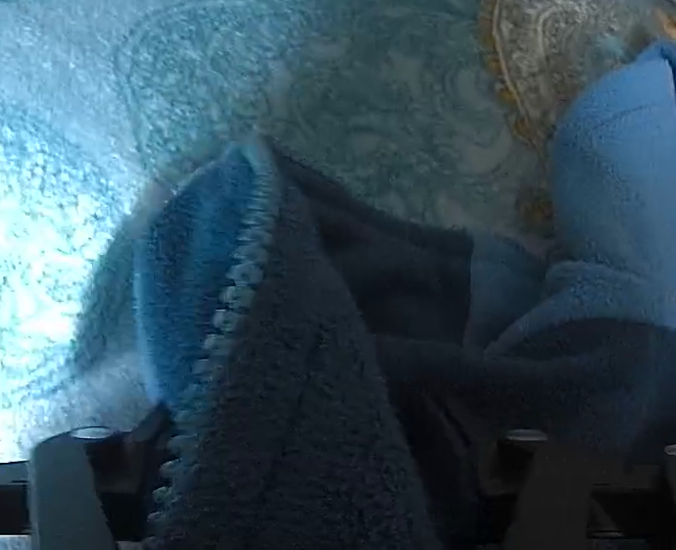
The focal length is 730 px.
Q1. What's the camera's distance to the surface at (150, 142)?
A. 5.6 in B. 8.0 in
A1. B

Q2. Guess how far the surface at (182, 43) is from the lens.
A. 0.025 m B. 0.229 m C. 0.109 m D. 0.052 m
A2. B

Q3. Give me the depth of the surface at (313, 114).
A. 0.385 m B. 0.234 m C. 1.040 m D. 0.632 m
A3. B

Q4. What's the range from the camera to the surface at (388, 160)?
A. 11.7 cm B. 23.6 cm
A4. B

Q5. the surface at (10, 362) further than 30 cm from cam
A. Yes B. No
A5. B

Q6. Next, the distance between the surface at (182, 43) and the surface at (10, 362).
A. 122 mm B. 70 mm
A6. A

